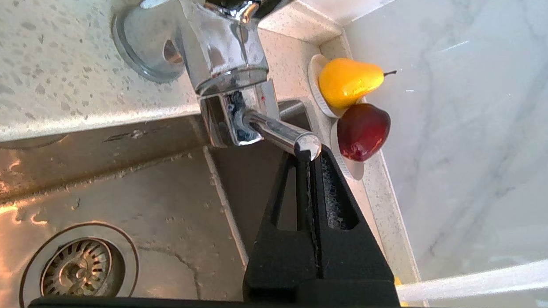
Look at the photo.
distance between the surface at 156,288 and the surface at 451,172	46.5 cm
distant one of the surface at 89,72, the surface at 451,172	The surface at 451,172
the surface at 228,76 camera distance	16.0 cm
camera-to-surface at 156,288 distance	37.9 cm
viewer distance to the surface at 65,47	15.6 cm
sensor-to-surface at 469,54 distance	40.3 cm
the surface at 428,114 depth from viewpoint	44.4 cm
